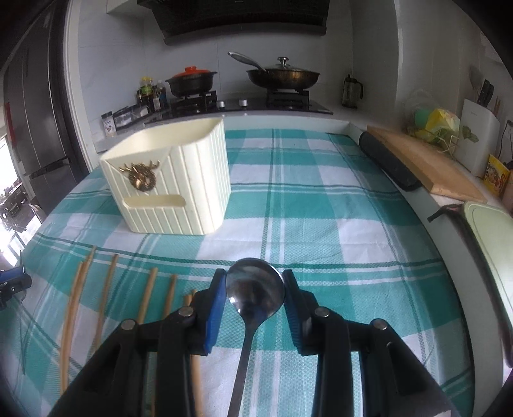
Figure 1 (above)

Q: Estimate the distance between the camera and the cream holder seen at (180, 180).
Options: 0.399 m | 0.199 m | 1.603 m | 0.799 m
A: 0.199 m
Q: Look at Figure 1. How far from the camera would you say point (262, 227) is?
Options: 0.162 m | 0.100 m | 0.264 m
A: 0.264 m
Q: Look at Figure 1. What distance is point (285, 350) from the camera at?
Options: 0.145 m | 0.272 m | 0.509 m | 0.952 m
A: 0.145 m
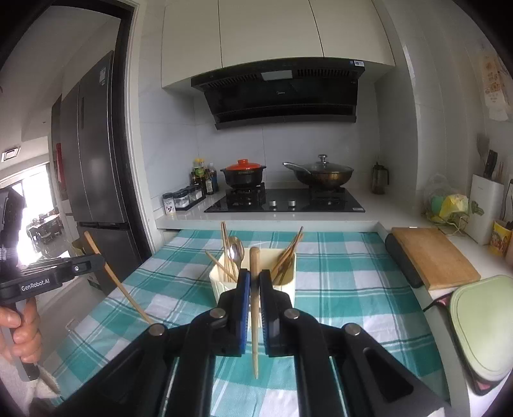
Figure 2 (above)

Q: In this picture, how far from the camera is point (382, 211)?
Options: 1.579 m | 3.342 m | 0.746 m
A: 0.746 m
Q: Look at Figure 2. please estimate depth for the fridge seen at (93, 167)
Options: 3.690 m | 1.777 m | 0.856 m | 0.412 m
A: 0.856 m
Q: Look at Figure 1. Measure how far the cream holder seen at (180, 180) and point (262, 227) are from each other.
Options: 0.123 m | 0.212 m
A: 0.123 m
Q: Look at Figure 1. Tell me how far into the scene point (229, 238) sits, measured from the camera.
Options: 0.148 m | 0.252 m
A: 0.252 m
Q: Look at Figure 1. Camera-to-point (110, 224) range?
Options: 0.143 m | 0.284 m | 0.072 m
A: 0.284 m
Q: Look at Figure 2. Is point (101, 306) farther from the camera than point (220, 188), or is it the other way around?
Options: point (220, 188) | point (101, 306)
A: point (220, 188)
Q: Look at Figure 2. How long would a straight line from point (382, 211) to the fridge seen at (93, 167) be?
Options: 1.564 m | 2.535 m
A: 1.564 m
